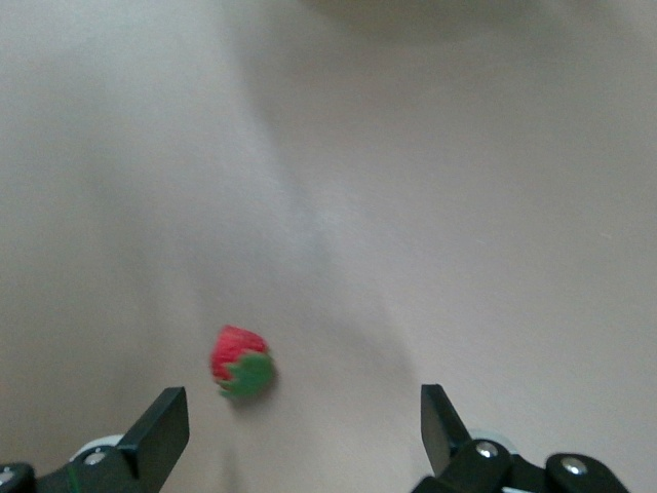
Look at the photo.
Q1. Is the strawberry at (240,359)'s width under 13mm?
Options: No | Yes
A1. No

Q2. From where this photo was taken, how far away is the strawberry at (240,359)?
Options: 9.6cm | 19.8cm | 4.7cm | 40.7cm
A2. 19.8cm

